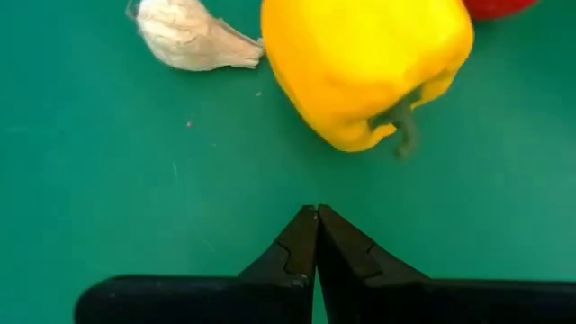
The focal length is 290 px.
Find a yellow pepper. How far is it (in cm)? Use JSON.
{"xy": [369, 62], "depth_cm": 9.7}
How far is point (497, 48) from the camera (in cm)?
17.7
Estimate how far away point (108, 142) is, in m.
0.16
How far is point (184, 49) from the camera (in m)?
0.15
